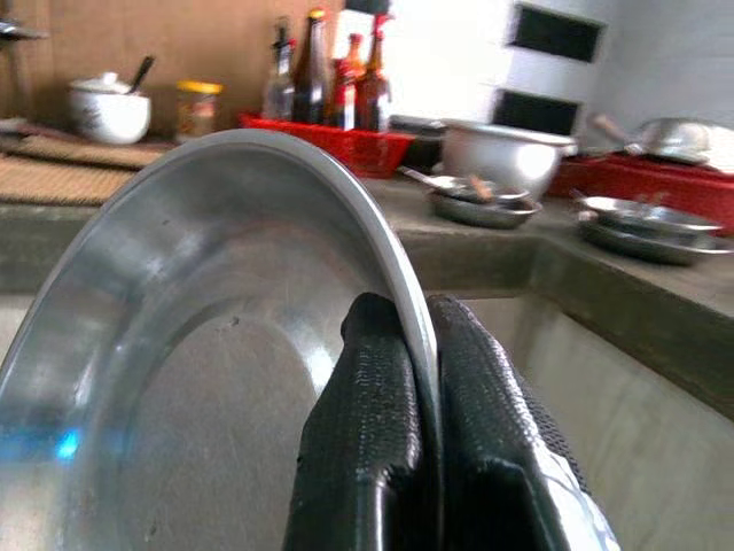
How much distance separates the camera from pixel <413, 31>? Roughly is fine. 101 centimeters.
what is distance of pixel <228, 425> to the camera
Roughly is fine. 14 centimeters.
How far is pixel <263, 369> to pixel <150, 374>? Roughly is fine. 5 centimeters.
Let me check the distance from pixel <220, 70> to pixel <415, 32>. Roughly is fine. 43 centimeters.
